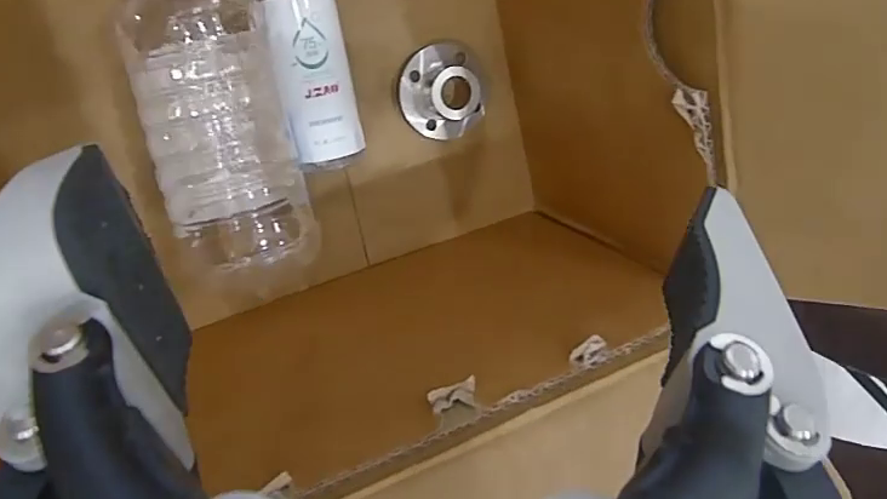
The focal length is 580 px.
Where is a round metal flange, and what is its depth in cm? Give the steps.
Pixel: (442, 81)
Endpoints: (423, 48), (458, 135)
Size in the image = sqrt((458 - 423)**2 + (135 - 48)**2) = 94 px
Real size ~ 5.2 cm
Distance = focal length * real size / size in the image = 580 * 5.2 / 94 = 32.1 cm
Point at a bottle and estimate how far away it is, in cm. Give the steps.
Pixel: (189, 24)
Endpoints: (134, 97), (268, 63)
Size in the image = sqrt((268 - 134)**2 + (97 - 63)**2) = 138 px
Real size ~ 6.3 cm
Distance = focal length * real size / size in the image = 580 * 6.3 / 138 = 26.5 cm
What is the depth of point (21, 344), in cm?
8.4
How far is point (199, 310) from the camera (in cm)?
30.0
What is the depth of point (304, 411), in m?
0.231
